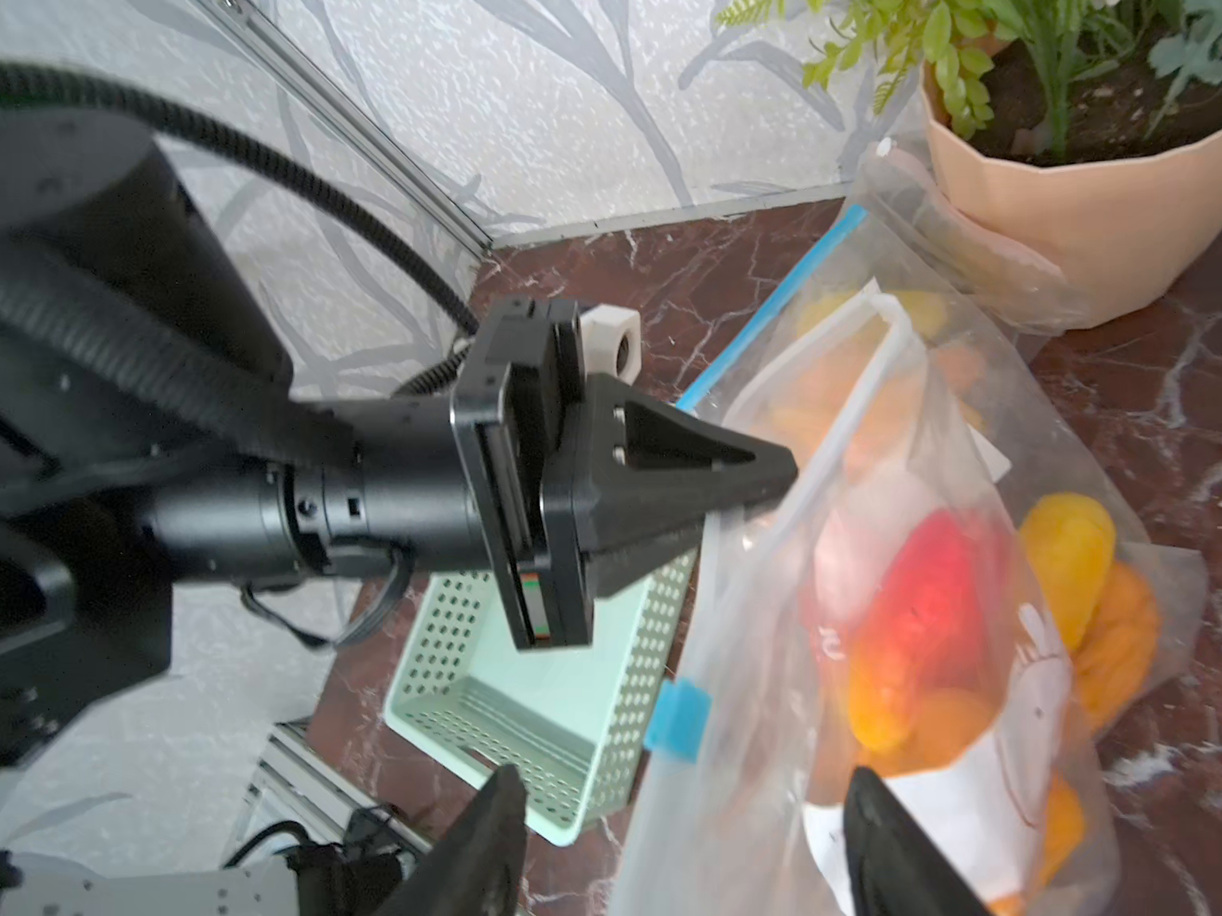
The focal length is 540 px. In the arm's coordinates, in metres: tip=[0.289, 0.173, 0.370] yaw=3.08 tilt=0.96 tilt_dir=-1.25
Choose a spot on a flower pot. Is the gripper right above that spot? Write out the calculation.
Flower pot: at (1122, 220)
Spot straight below the gripper: (910, 739)
Error right in the image ~ 0.161 m
Error up in the image ~ 0.251 m
Image right, in the arm's axes = (cos(yaw), sin(yaw)) = (cos(3.08), sin(3.08)) = (-0.998, 0.062)
Image up, in the arm's axes = (-sin(yaw), cos(yaw)) = (-0.062, -0.998)
Move = error right * image right + error up * image up = 0.161 * (-0.998, 0.062) + 0.251 * (-0.062, -0.998) = (-0.176, -0.241) m
New position = tip + move = (0.289, 0.173) + (-0.176, -0.241) = (0.113, -0.068) m
Length of the move = sqrt((-0.176)**2 + (-0.241)**2) = 0.298 m
Lined up (within 0.02 m)? 0.298 >= 0.02, so no
